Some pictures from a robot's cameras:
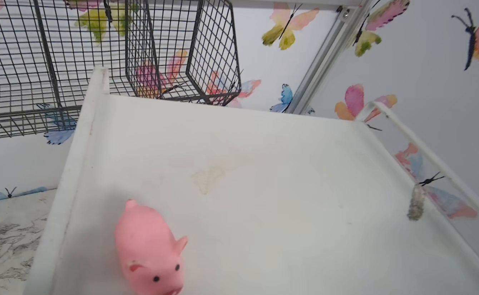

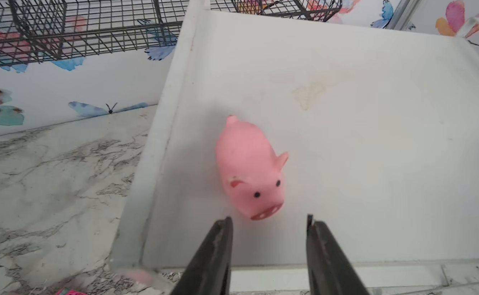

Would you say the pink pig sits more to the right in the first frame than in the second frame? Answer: no
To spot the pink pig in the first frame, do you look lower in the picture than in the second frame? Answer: yes
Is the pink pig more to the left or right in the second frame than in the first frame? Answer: right
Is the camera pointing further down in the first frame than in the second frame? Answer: no
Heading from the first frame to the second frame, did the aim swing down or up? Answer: down
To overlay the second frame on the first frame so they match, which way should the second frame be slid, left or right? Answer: left
